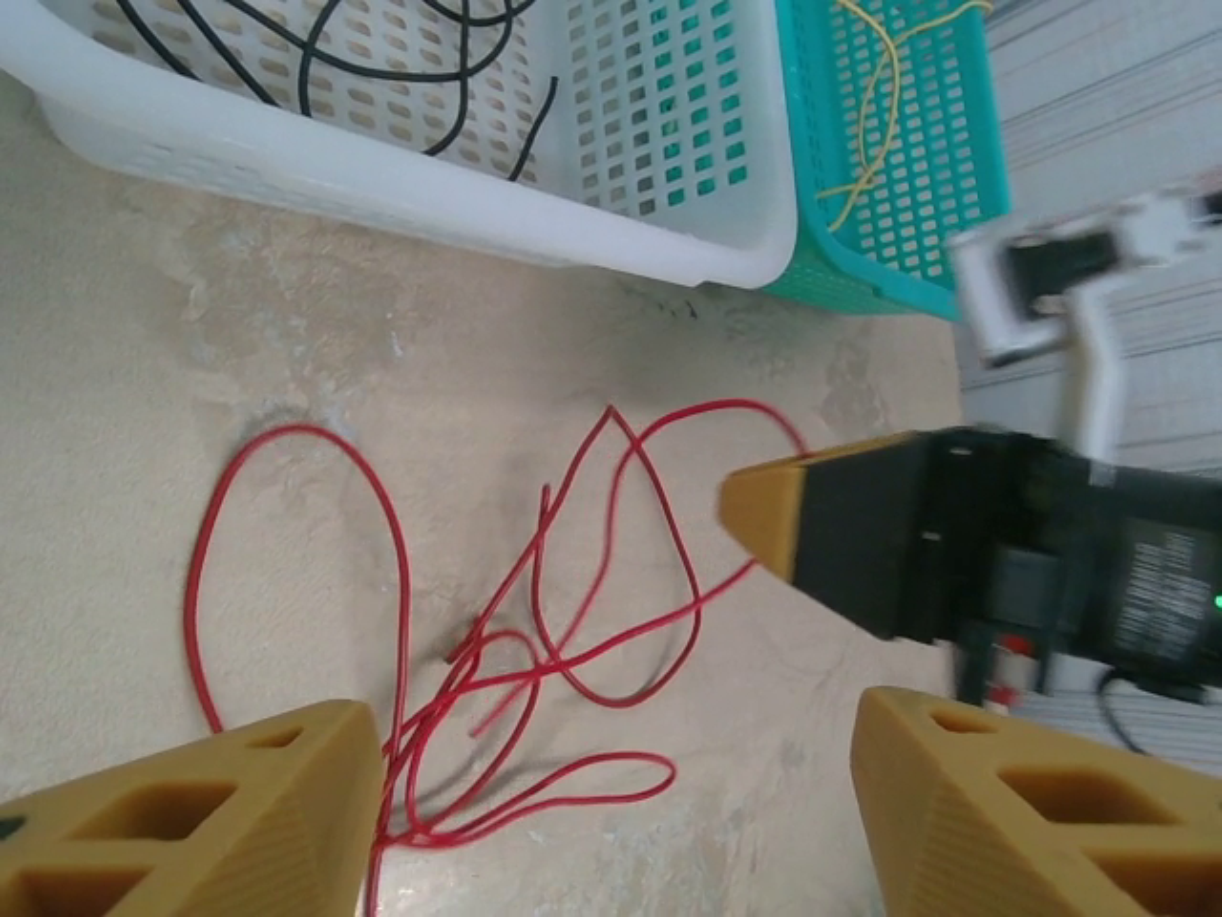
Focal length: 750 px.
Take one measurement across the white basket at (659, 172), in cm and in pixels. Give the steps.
True size ≈ 24.3 cm
Edge pixels: (65, 144), (787, 144)
Apparent size = 787 − 65 = 722 px
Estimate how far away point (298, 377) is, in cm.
25.7
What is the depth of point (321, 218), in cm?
27.0
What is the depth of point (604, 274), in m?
0.367
